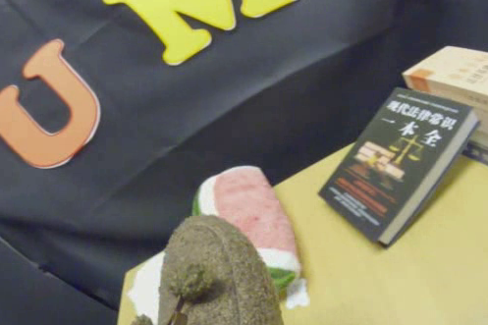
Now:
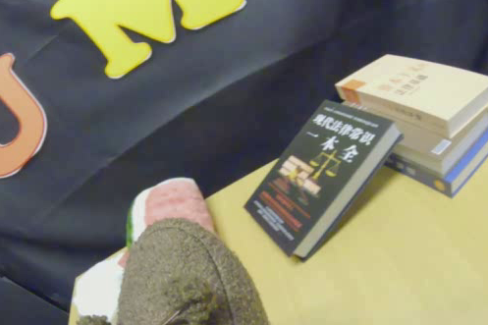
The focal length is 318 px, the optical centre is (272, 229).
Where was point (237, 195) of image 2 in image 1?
[309, 182]
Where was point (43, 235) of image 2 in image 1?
[92, 228]
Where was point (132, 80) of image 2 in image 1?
[190, 67]
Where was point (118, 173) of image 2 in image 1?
[175, 162]
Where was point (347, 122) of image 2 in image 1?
[424, 108]
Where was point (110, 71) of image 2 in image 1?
[168, 57]
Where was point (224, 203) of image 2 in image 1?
[293, 191]
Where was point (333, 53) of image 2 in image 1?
[392, 44]
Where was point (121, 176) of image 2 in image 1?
[178, 165]
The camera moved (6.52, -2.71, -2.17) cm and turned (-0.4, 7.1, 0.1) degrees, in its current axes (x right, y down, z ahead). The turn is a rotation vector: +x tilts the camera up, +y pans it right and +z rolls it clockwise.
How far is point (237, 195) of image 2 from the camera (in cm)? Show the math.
In image 1: (309, 182)
Lens distortion: too large to triangulate
Estimated depth ≈ 68.6 cm
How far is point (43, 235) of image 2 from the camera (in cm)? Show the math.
In image 1: (92, 228)
Lens distortion: too large to triangulate
Estimated depth ≈ 75.6 cm
